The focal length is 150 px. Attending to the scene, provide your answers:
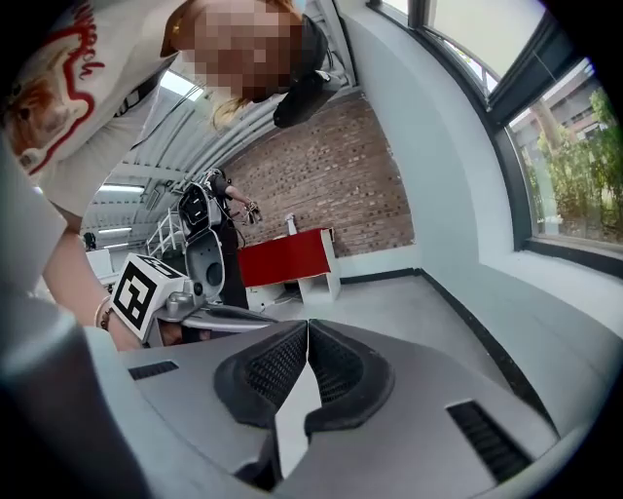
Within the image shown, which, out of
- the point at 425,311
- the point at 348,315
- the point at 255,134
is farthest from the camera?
the point at 255,134

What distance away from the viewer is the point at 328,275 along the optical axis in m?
1.559

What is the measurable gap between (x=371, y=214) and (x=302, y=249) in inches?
40.73

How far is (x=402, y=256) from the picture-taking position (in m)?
1.720

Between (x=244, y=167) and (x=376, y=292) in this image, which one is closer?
(x=376, y=292)

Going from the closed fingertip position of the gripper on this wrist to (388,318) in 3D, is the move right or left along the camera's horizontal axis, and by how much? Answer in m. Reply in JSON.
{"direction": "right", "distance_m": 0.597}

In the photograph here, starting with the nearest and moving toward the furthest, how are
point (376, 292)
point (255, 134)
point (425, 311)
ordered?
point (425, 311), point (376, 292), point (255, 134)

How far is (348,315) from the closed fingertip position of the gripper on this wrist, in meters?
1.286

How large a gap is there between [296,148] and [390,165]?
1401 mm

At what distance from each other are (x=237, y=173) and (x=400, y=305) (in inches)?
127.67

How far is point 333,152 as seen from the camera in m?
1.834

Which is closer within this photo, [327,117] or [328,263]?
[328,263]

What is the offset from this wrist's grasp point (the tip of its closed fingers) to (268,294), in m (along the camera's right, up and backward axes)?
(-0.606, -0.588, -1.741)

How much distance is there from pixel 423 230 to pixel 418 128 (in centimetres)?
94.5

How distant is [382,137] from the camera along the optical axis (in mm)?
1578

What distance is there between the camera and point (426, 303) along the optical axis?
1002 mm

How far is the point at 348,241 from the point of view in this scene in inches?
77.31

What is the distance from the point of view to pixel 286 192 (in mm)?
2165

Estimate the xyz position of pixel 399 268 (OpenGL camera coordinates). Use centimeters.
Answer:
(112.0, -28.4, -174.4)

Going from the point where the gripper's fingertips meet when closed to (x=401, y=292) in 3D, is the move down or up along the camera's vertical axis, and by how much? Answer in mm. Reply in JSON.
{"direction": "down", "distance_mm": 417}

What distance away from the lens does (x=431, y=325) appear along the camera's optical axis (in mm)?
756

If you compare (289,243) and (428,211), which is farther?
(289,243)

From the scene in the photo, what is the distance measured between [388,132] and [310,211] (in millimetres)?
1473

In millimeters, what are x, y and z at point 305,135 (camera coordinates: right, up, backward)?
(-137, 1698, -1921)

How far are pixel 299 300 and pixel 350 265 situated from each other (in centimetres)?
83.5

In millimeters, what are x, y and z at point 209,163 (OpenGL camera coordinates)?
(-2093, 1677, -2328)

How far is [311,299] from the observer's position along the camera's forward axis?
1.611 metres
